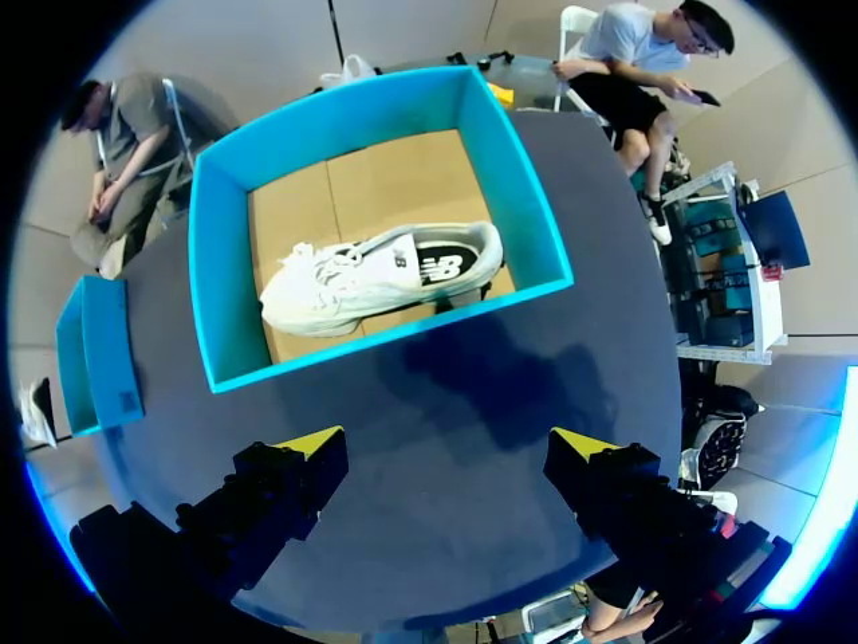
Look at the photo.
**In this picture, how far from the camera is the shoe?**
26.1 centimeters.

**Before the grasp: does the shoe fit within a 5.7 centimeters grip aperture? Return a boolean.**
false

